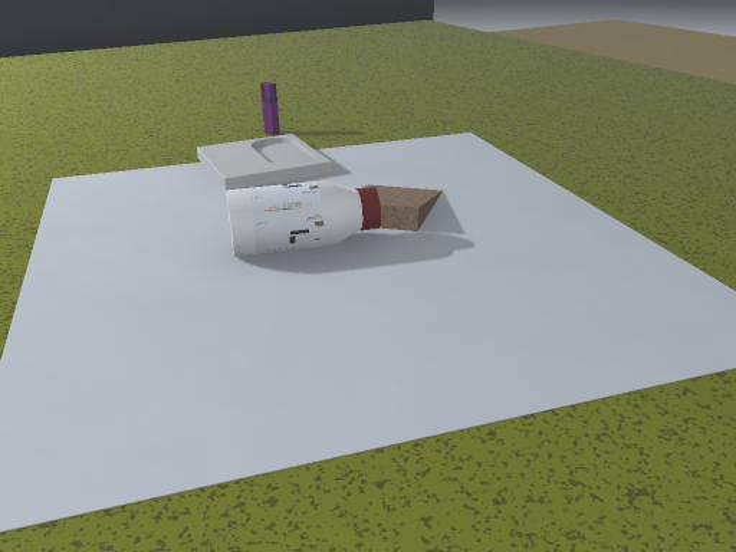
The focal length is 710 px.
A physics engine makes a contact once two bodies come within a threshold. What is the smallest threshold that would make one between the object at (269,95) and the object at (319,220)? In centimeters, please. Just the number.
27.6
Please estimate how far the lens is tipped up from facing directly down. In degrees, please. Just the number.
63
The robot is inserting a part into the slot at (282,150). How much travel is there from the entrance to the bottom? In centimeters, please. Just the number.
0.6
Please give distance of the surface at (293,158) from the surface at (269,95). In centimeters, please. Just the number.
11.6
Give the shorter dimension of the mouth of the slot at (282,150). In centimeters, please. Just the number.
4.5
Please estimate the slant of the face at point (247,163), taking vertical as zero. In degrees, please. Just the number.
90
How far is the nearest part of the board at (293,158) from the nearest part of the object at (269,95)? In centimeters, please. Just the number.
4.2
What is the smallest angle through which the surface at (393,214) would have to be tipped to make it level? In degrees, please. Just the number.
90
